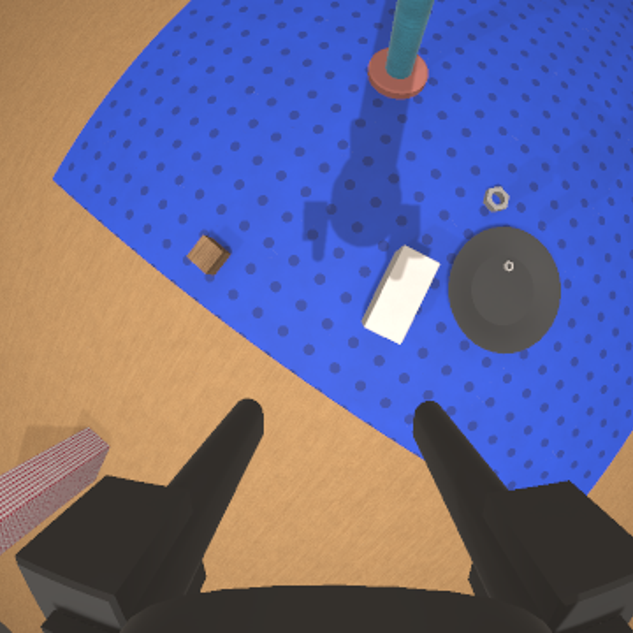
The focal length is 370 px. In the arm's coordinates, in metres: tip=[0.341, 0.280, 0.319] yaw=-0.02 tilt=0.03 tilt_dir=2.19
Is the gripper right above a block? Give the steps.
Block: pixel (208, 255)
Spot straight below the gripper: (343, 334)
Gap right in the image ≈ -0.179 m
Gap up in the image ≈ 0.104 m
Image right, in the arm's axes = (cos(yaw), sin(yaw)) = (cos(-0.02), sin(-0.02)) = (1.000, -0.020)
Image up, in the arm's axes = (-sin(yaw), cos(yaw)) = (0.020, 1.000)
Move = gap right × image right + gap up × image up = -0.179 × (1.000, -0.020) + 0.104 × (0.020, 1.000) = (-0.177, 0.108) m
Target = tip + move = (0.341, 0.280) + (-0.177, 0.108) = (0.164, 0.388) m
Length of the move = √((-0.177)² + 0.108²) = 0.207 m
Lined up (within 0.02 m)? 0.207 ≥ 0.02, so no
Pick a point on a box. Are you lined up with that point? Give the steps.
Box: pixel (400, 294)
Spot straight below the gripper: (343, 334)
Gap right in the image ≈ 0.064 m
Gap up in the image ≈ 0.056 m
Image right, in the arm's axes = (cos(yaw), sin(yaw)) = (cos(-0.02), sin(-0.02)) = (1.000, -0.020)
Image up, in the arm's axes = (-sin(yaw), cos(yaw)) = (0.020, 1.000)
Move = gap right × image right + gap up × image up = 0.064 × (1.000, -0.020) + 0.056 × (0.020, 1.000) = (0.065, 0.055) m
Target = tip + move = (0.341, 0.280) + (0.065, 0.055) = (0.406, 0.335) m
Length of the move = √(0.065² + 0.055²) = 0.085 m
Lined up (within 0.02 m)? 0.085 ≥ 0.02, so no
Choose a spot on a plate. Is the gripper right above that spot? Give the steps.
Plate: pixel (502, 294)
Spot straight below the gripper: (343, 334)
Gap right in the image ≈ 0.225 m
Gap up in the image ≈ 0.061 m
Image right, in the arm's axes = (cos(yaw), sin(yaw)) = (cos(-0.02), sin(-0.02)) = (1.000, -0.020)
Image up, in the arm's axes = (-sin(yaw), cos(yaw)) = (0.020, 1.000)
Move = gap right × image right + gap up × image up = 0.225 × (1.000, -0.020) + 0.061 × (0.020, 1.000) = (0.226, 0.056) m
Target = tip + move = (0.341, 0.280) + (0.226, 0.056) = (0.567, 0.336) m
Length of the move = √(0.226² + 0.056²) = 0.233 m
Lined up (within 0.02 m)? 0.233 ≥ 0.02, so no
